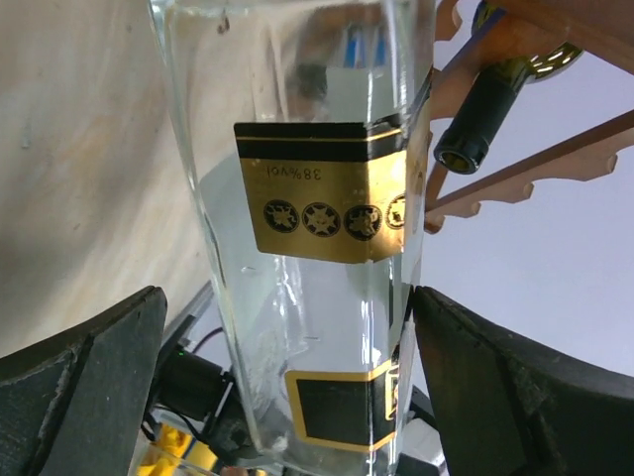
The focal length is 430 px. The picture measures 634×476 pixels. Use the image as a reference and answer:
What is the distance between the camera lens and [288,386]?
0.458 ft

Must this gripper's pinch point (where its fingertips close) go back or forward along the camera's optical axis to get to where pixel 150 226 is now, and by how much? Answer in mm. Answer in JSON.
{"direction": "forward", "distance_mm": 56}

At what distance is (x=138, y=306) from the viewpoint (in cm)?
11.8

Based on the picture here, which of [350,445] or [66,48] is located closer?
[66,48]

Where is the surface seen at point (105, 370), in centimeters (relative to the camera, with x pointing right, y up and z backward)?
(-5.0, -3.1, -9.6)

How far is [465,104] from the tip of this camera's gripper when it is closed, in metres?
0.193

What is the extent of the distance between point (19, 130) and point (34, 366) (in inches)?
1.86

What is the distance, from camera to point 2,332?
0.112m

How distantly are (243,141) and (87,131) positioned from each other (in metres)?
0.047

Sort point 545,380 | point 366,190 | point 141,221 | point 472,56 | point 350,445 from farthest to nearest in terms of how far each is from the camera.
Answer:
point 472,56, point 141,221, point 350,445, point 366,190, point 545,380

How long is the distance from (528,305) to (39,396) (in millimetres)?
838

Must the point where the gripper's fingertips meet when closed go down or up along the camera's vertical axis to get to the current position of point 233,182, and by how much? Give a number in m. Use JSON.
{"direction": "up", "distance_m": 0.032}

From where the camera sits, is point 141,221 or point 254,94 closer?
point 254,94

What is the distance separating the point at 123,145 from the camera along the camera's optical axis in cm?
13.4

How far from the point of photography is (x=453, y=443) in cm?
11.2

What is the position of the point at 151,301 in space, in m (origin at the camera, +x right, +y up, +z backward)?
(-0.051, -0.020, -0.128)

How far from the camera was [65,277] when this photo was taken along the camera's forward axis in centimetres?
13.7

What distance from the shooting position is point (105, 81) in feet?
0.349

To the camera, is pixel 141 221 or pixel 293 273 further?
pixel 141 221

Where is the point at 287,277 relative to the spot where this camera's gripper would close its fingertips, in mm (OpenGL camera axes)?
(3, 9, 35)

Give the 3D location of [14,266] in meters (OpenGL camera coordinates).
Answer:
(-0.077, -0.007, -0.103)

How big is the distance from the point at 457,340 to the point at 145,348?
0.286 feet

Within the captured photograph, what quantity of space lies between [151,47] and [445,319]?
0.114 meters

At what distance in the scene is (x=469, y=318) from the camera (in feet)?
0.360

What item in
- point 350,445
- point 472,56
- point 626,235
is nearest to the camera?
point 350,445

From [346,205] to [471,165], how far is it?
0.640ft

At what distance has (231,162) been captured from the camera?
0.322 feet
